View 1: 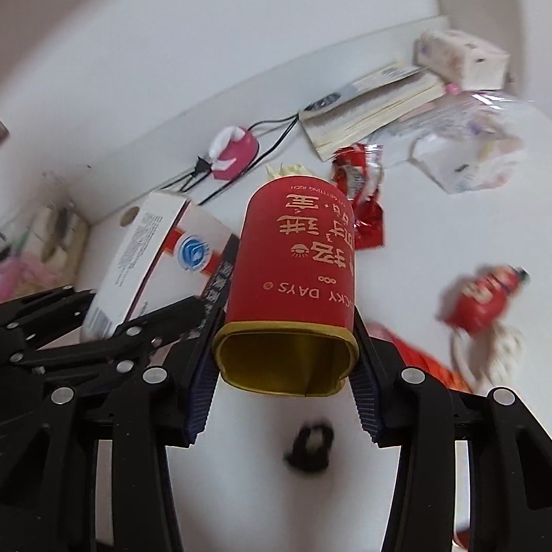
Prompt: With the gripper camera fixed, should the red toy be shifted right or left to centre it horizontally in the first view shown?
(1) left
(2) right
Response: 1

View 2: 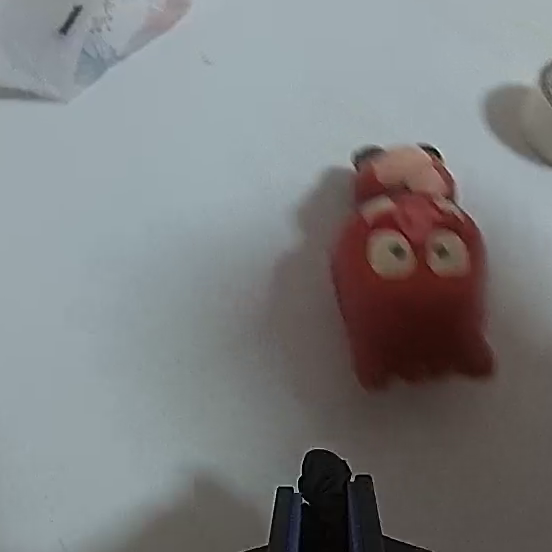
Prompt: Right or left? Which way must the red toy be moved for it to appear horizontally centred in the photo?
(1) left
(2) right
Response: 1

